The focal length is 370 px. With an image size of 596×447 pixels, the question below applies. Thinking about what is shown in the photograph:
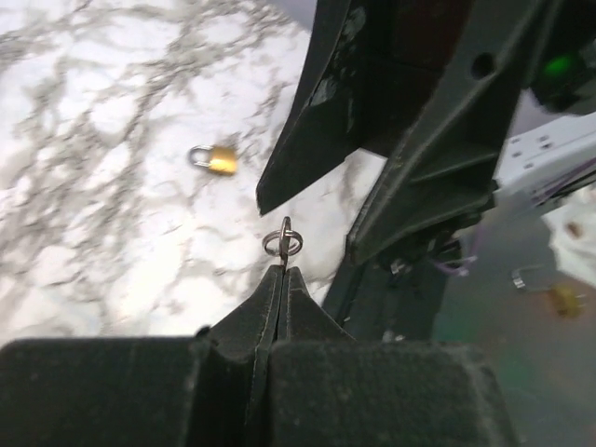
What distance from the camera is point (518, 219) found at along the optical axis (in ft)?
2.251

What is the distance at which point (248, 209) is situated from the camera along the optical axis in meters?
0.457

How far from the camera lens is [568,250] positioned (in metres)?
0.708

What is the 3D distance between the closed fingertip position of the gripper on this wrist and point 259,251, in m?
0.294

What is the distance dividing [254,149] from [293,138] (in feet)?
1.163

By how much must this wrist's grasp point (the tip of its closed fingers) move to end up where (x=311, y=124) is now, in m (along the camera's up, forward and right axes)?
(0.065, 0.014, 0.011)

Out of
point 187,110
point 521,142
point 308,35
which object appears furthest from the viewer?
point 308,35

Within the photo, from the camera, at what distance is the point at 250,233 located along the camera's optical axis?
1.460 feet

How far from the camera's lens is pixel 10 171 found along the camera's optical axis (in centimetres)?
36.1

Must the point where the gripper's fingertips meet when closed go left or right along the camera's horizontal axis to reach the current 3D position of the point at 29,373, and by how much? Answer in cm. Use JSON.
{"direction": "left", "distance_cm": 1.8}

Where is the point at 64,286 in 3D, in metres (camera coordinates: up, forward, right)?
(-0.055, 0.340, -0.222)

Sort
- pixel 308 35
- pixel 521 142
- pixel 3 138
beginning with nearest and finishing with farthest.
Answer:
pixel 3 138 < pixel 521 142 < pixel 308 35

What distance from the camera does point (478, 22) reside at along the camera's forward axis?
4.84 inches

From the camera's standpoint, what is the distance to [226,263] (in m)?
0.416

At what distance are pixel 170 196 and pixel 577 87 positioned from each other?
1.253 feet

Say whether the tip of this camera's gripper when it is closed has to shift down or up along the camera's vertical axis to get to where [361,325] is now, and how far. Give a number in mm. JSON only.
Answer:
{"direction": "down", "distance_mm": 103}

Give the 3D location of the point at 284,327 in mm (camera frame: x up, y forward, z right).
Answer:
(-23, 85, -4)

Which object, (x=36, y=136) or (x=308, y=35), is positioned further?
(x=308, y=35)

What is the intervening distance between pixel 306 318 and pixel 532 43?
0.404ft

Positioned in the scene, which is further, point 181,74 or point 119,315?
point 181,74

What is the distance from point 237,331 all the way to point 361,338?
39.2 centimetres

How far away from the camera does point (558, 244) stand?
70.5 cm

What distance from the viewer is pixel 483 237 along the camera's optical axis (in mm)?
621

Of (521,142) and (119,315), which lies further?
(521,142)

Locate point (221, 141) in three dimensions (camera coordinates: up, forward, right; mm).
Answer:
(115, 483, -105)

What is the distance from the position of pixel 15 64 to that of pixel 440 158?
0.488 metres

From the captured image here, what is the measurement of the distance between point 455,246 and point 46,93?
0.593m
